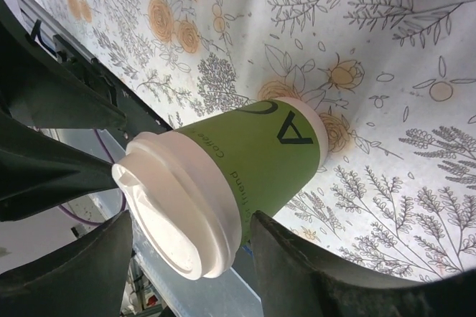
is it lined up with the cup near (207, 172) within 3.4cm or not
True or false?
true
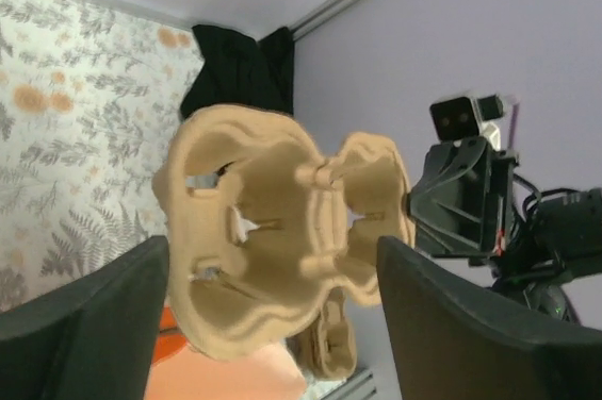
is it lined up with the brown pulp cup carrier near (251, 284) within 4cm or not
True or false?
false
